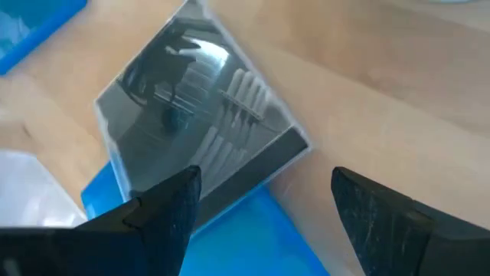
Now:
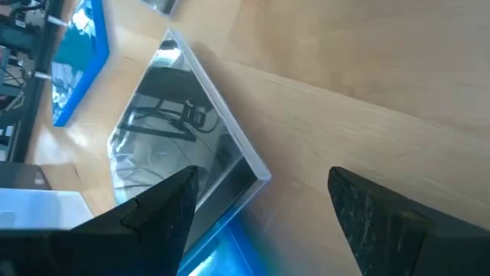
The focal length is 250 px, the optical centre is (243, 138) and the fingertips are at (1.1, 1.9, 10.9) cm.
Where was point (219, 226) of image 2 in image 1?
[247, 193]
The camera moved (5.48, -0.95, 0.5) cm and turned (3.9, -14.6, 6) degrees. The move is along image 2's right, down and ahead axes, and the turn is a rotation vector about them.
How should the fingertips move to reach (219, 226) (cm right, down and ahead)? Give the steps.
Match in image 1: (247, 193)
Lens distortion: small
Without the rotation = (247, 193) rotated by (-3.9, 14.6, -6) degrees = (320, 210)
Parallax in x = 320 − 219 = 101 px
Pixels from centre = 320 − 243 = 77 px
Depth = (focal length × move right − pixels from centre × move ahead) ÷ parallax = (250 × 5.48 − 77 × 0.5) ÷ 101 = (1370 − 38.5) ÷ 101 = 1331.5 ÷ 101 = 13.2 cm
Right of the camera = (x − centre x) × depth ÷ focal length = (219 − 243) × 13.2 ÷ 250 = -1.3 cm
Down from the camera = (y − centre y) × depth ÷ focal length = (226 − 138) × 13.2 ÷ 250 = 4.6 cm
From the fingertips = (right, down, depth) − fingertips = (-1.3, 4.6, 13.2) − (1.1, 1.9, 10.9) = (-2.4, 2.7, 2.3) cm
Between the fingers? no
